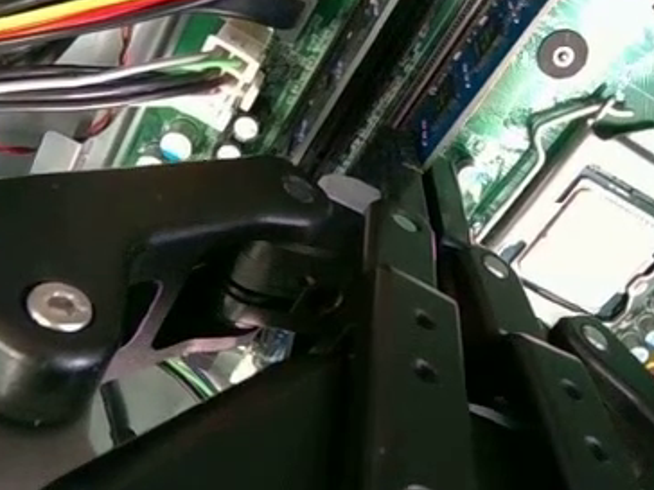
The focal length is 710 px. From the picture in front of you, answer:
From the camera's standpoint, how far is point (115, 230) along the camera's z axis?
0.09 meters

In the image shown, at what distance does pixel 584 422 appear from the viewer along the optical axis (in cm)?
9.1

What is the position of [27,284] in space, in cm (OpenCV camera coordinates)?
(-3.2, 0.4, 7.7)

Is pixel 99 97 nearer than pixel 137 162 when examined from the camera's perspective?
Yes

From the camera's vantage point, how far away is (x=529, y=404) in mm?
94

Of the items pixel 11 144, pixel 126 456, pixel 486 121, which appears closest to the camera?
pixel 126 456

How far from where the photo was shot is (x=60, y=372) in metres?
0.07

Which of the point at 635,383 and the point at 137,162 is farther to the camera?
the point at 137,162

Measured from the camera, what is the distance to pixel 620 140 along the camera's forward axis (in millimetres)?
171

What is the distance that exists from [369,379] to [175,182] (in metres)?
0.04

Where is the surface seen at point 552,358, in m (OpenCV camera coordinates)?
(0.033, 0.016, 0.103)

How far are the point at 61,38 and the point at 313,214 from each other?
0.05 meters

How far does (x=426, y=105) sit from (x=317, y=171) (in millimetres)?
32

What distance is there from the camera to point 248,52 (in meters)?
0.15

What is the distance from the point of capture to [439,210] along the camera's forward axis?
0.14 meters

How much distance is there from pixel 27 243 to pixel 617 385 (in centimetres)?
8.9

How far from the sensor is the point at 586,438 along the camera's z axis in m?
0.09

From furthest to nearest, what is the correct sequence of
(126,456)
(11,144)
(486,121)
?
(11,144) > (486,121) > (126,456)

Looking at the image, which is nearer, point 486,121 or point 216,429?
point 216,429

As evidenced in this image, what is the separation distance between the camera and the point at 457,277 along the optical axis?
0.419 feet

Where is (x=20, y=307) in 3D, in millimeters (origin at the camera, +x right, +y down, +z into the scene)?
(-32, 6, 74)

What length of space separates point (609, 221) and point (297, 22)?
0.10 m

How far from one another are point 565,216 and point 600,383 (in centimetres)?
7.5
